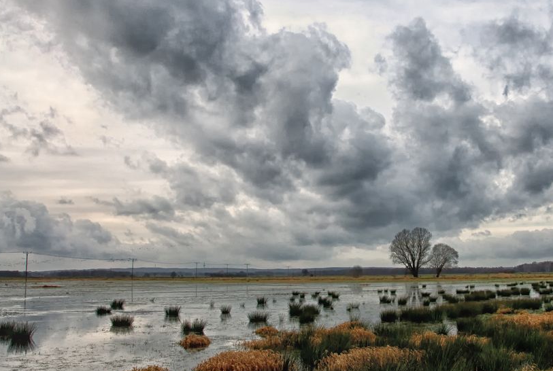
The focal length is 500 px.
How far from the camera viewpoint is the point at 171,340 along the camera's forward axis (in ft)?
54.7

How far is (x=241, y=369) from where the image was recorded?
36.5 feet

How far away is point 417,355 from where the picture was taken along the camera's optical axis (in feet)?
33.6

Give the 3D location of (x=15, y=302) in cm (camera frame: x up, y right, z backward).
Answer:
(-812, -1782, -3638)

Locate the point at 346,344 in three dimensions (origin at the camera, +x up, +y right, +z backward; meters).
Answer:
(-4.13, 1.83, -12.81)

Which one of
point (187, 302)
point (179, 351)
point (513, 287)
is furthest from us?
point (513, 287)

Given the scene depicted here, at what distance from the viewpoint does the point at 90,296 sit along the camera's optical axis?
4488cm

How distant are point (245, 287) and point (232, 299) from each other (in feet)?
96.8

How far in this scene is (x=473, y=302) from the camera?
28368 millimetres

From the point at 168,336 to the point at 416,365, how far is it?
1067 centimetres

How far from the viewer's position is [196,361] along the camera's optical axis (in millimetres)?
12941

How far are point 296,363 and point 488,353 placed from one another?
4601 millimetres

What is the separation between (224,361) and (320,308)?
1823 centimetres

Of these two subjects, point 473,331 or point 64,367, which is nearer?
point 64,367

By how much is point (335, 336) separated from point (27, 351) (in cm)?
885

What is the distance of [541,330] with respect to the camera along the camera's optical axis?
541 inches

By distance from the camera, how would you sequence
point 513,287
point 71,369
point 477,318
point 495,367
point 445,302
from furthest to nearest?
point 513,287 → point 445,302 → point 477,318 → point 71,369 → point 495,367

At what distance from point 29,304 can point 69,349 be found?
833 inches

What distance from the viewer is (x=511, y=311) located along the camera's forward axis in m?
22.2

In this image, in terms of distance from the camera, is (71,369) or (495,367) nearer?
(495,367)

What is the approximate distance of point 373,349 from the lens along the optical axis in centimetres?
1118

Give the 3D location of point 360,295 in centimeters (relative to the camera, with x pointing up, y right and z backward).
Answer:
(-1023, 786, -4563)

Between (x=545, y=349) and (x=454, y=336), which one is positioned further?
(x=454, y=336)
